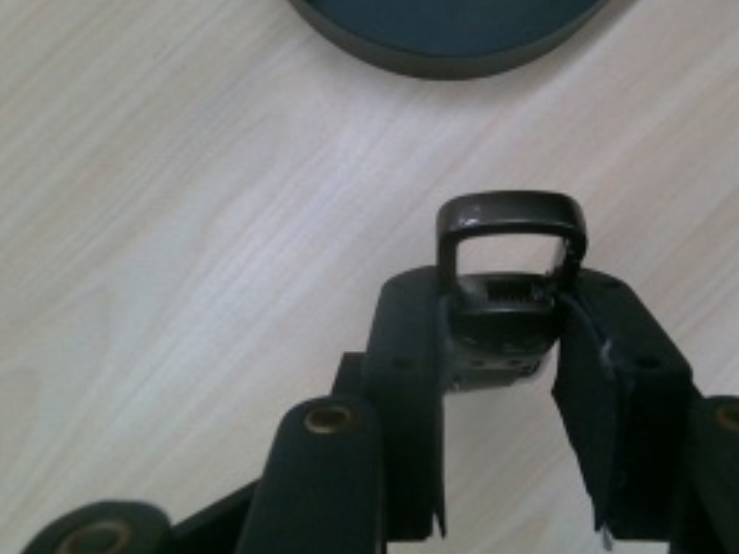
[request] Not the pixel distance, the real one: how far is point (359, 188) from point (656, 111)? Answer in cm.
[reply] 11.8 cm
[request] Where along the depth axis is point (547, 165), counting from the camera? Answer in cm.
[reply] 23.5 cm
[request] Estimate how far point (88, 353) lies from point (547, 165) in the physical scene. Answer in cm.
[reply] 18.9 cm
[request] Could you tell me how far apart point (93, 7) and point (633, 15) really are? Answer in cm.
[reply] 20.4 cm
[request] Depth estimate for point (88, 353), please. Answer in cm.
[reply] 25.2 cm
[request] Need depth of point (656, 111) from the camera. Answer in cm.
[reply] 23.0 cm
